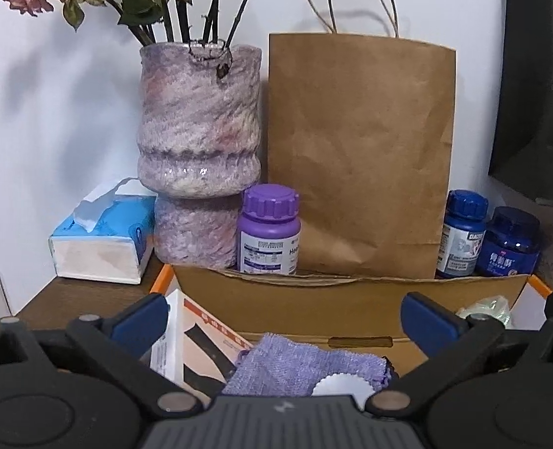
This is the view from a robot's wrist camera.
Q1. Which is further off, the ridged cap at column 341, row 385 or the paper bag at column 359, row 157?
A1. paper bag

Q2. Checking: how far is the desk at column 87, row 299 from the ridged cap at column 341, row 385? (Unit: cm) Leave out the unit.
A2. 26.2

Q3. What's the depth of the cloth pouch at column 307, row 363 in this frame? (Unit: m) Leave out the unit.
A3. 0.229

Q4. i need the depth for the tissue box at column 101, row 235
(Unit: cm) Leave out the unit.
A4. 33.6

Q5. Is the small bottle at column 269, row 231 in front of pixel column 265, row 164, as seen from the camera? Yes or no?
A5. yes

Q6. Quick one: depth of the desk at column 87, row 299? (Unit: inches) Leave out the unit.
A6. 12.9

